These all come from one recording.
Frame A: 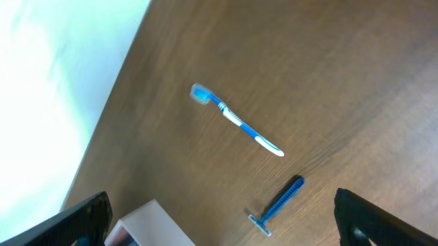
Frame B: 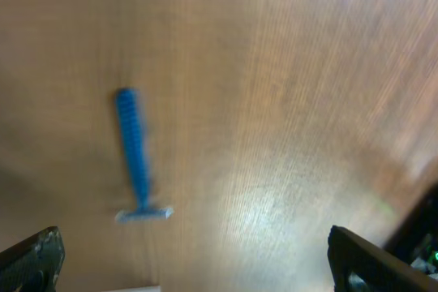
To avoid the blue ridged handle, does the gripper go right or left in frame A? left
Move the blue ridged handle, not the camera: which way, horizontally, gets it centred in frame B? right
